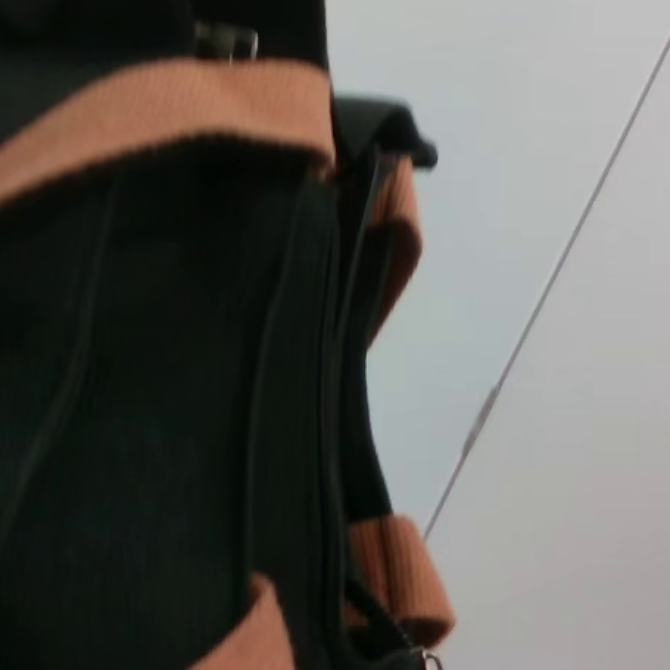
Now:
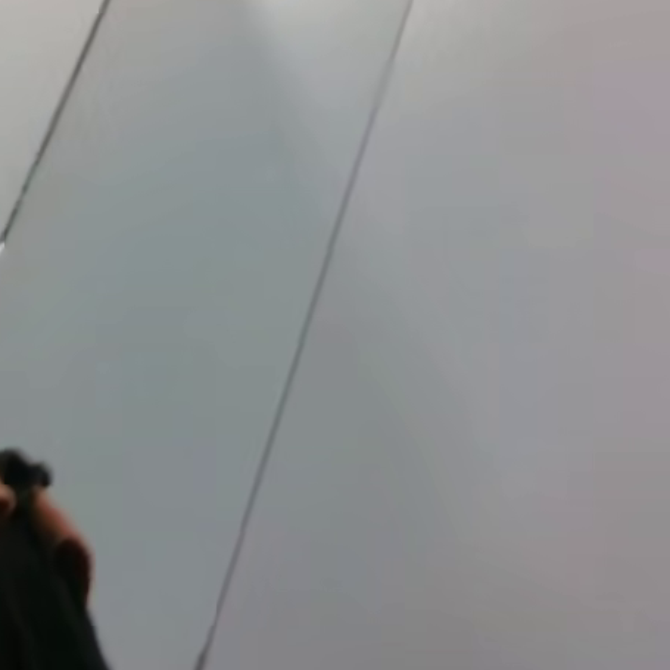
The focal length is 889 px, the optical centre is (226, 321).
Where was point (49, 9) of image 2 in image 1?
out of view
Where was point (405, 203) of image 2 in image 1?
out of view
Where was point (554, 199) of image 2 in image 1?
out of view
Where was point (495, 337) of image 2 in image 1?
out of view
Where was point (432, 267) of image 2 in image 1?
out of view
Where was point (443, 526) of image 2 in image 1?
out of view
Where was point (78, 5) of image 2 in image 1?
out of view
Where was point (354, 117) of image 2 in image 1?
out of view
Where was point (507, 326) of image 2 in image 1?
out of view
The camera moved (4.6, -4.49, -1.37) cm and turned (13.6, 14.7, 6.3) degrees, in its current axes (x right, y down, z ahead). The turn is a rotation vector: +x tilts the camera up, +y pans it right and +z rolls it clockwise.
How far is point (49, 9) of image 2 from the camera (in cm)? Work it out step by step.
Match in image 1: out of view, so can't triangulate
Depth by eye ≈ 91.7 cm
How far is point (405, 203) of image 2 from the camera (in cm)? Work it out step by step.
Match in image 1: out of view, so can't triangulate
Depth by eye ≈ 64.0 cm
